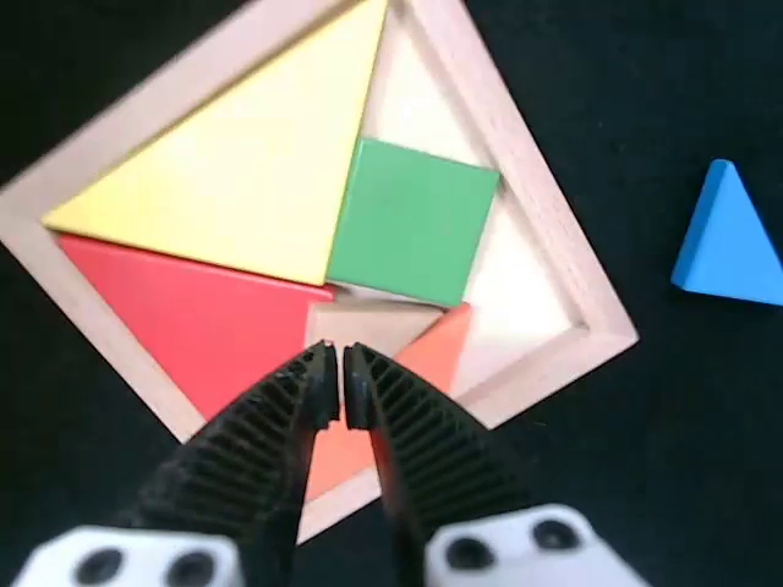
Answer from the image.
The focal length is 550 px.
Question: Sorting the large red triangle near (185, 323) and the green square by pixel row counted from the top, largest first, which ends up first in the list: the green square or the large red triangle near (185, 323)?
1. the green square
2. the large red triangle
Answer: 2

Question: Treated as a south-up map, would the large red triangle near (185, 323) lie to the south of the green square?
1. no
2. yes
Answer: 1

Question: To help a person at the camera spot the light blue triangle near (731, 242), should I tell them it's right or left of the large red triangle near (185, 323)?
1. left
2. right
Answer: 2

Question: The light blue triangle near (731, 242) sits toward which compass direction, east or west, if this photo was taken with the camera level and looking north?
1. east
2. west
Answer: 1

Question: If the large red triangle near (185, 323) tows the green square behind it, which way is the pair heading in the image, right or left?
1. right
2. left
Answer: 2

